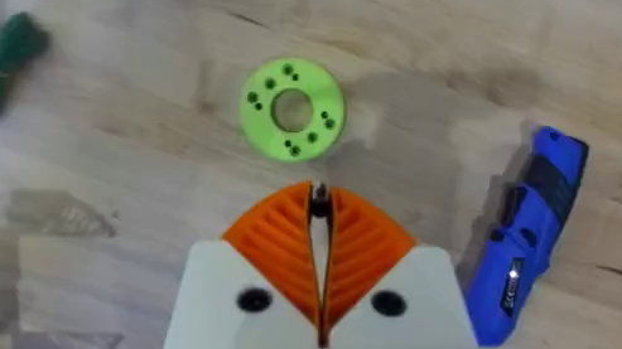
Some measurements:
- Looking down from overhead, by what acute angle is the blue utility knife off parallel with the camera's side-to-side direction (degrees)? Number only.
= 68
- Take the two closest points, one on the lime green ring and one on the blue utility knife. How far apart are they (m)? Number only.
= 0.151
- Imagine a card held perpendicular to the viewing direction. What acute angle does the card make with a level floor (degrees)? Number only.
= 9
